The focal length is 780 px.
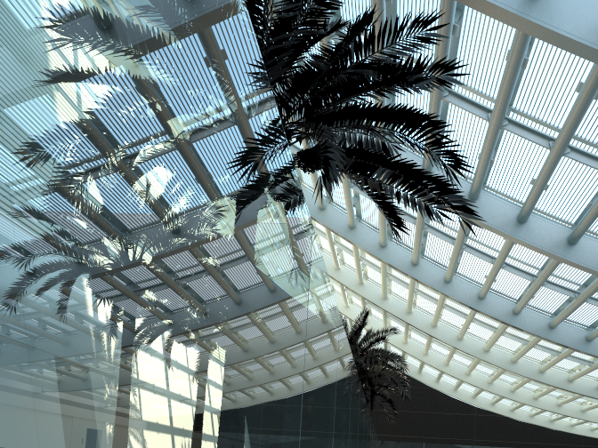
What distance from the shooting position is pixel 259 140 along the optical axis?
313 centimetres

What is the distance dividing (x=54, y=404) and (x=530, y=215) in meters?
13.6

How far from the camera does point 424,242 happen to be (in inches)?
766

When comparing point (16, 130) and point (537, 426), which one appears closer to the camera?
point (16, 130)

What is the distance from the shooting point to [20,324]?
1162 mm

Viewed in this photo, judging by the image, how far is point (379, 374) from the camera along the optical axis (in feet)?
110

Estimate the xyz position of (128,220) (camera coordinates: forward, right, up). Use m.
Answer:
(1.64, -0.35, 0.00)

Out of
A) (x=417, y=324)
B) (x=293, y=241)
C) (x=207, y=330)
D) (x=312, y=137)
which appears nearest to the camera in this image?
(x=207, y=330)

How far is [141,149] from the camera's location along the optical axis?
68.0 inches

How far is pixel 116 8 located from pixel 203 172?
2.35ft

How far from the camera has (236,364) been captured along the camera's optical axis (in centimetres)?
272

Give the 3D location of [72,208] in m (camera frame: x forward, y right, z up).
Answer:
(1.36, -0.39, 0.02)

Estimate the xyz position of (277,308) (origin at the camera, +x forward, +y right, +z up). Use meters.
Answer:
(3.65, -0.10, -0.40)

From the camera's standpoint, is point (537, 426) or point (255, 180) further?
point (537, 426)

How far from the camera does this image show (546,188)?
12765 mm

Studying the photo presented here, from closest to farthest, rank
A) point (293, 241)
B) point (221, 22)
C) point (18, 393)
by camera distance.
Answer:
point (18, 393)
point (221, 22)
point (293, 241)

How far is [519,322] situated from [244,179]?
58.4ft

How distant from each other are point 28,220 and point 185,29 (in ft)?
3.31

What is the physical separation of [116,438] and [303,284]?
3.16 meters

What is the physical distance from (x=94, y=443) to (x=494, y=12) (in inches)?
318

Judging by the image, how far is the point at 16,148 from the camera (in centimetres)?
118

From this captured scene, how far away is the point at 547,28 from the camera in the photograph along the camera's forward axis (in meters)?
8.42

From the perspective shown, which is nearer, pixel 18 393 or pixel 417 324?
pixel 18 393
